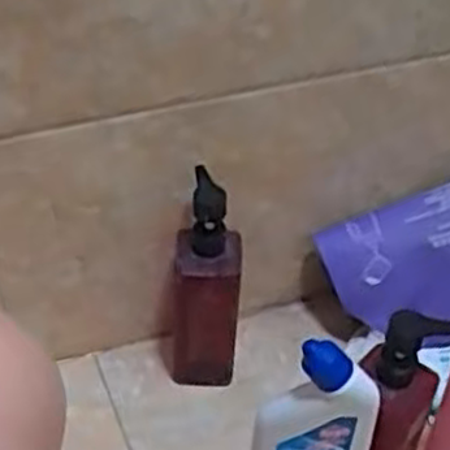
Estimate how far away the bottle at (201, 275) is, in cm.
73.1
